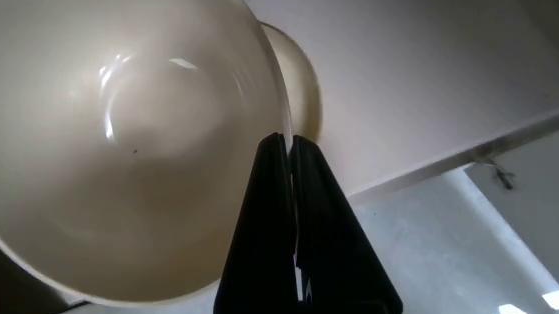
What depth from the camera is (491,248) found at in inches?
20.39

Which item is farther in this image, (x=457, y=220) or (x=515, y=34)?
(x=457, y=220)

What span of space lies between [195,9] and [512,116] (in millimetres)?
178

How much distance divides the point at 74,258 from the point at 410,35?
22.8 centimetres

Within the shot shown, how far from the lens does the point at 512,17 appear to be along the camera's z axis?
190 millimetres

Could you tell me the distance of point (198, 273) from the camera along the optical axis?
0.494 feet

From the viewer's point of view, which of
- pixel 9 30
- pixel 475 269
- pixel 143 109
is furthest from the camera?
pixel 475 269

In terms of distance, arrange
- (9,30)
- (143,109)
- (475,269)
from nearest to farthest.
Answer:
(9,30)
(143,109)
(475,269)

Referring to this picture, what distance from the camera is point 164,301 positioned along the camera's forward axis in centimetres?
14.4

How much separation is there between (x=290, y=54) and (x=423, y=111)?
95mm

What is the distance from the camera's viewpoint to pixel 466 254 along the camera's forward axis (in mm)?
528

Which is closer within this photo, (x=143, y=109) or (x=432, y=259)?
(x=143, y=109)

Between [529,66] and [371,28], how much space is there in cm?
9.0

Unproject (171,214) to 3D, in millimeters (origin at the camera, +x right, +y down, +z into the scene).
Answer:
(-61, 32, 182)

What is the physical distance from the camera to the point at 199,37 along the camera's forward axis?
170 mm

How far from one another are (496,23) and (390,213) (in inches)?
16.70

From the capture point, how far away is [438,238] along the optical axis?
54.4 cm

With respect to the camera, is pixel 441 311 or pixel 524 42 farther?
pixel 441 311

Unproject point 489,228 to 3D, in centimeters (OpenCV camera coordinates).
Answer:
(32.3, 11.0, 52.2)

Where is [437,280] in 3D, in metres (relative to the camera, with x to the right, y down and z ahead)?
(0.252, 0.197, 0.538)

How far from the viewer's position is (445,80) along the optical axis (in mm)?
199

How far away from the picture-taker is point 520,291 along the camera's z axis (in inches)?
19.69
